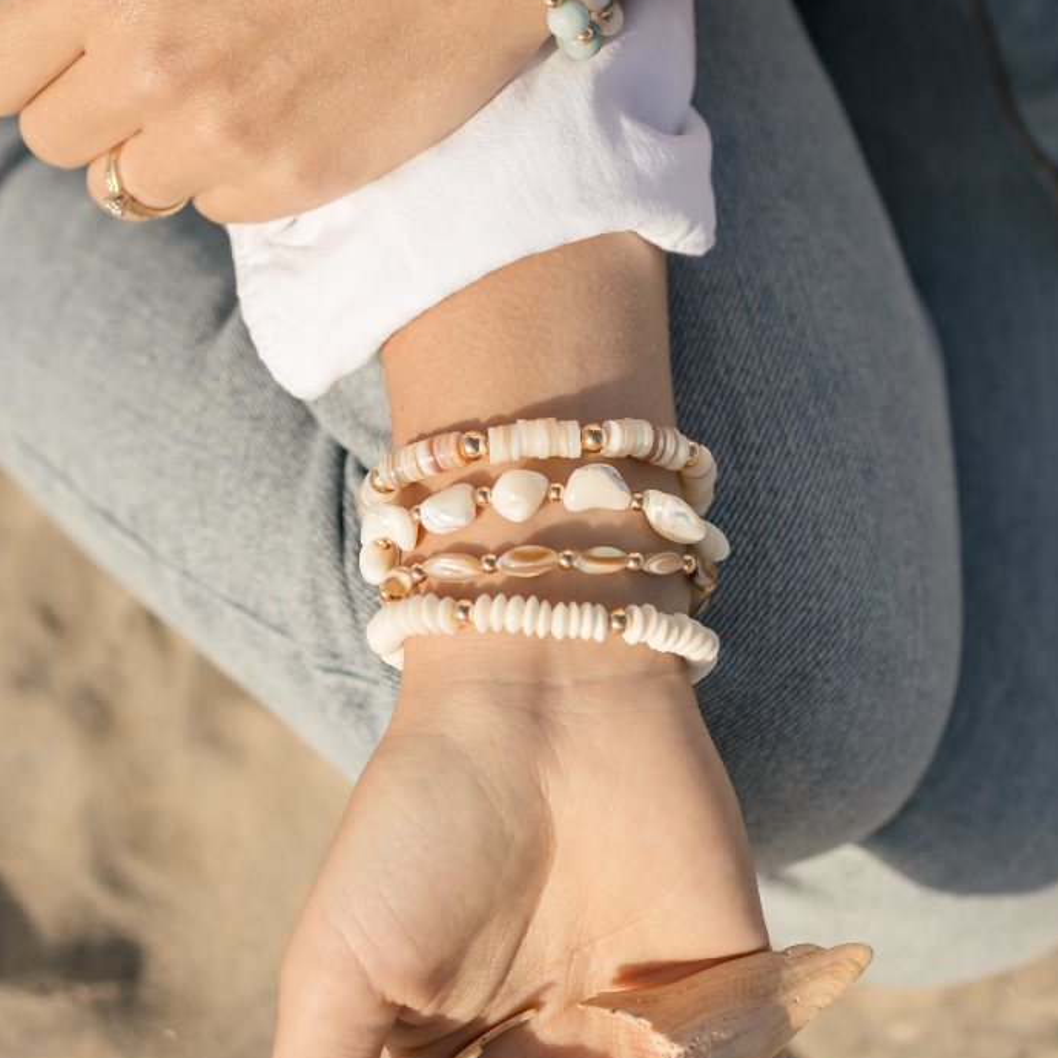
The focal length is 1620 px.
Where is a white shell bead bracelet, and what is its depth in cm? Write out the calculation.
Location: (541, 624)
Edge pixels: (372, 619), (713, 633)
Span in the image = √((713 - 372)² + (633 - 619)²) = 341 px
Actual span ≈ 6.4 cm
Distance from the camera = focal length × actual span / span in the image = 1620 × 6.4 / 341 = 30.4 cm
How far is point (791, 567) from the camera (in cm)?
36.7
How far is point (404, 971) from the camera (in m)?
0.291
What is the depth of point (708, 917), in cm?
30.9
